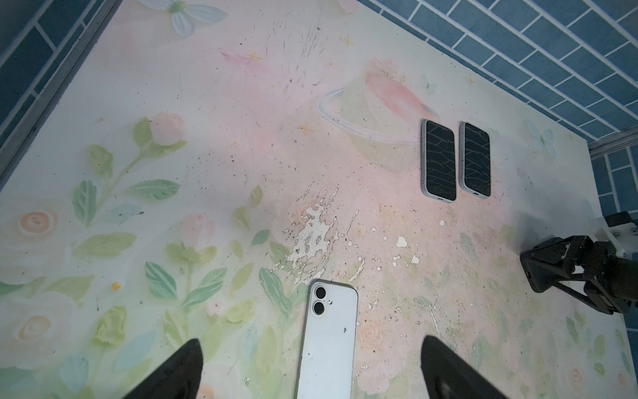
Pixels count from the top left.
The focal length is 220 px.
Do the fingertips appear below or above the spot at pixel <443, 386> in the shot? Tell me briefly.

In the shot, the fingertips are above the spot at pixel <443, 386>.

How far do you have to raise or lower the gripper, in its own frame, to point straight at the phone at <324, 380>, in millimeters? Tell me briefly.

Move 209 mm down.

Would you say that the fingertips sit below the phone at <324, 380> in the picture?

No.

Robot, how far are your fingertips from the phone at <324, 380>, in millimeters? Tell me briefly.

About 235 mm.

